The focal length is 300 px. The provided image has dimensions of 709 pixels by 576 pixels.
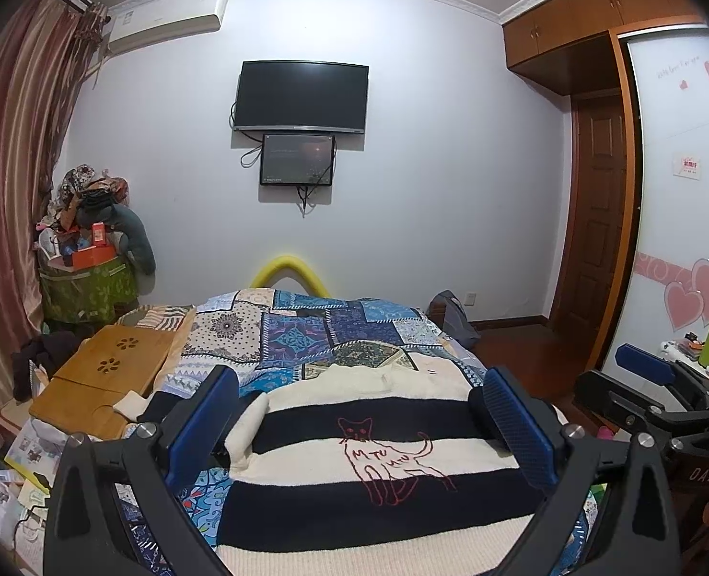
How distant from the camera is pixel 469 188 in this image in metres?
1.778

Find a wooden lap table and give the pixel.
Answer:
(106,373)

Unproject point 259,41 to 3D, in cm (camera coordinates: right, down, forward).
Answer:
(-58.5, -147.8, 123.9)

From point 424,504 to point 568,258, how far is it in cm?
240.4

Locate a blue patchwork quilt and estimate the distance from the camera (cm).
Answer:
[312,330], 88.0 cm

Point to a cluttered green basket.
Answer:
[87,287]

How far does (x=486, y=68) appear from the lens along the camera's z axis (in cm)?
152.5

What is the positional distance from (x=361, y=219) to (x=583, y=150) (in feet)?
6.212

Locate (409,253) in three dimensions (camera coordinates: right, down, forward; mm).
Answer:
(349, -219, 1837)

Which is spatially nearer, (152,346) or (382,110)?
(152,346)

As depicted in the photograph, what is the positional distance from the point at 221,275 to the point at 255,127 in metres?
0.875

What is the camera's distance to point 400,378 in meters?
0.533

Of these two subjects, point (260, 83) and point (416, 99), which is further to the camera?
point (416, 99)

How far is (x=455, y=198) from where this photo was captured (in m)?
1.782

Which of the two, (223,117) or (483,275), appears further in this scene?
(483,275)

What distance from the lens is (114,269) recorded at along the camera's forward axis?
4.025ft

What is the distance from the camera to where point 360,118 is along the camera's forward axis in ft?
4.774

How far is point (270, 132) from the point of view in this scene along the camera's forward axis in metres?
1.398

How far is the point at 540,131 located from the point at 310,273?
2.068 m

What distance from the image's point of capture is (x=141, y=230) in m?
1.351
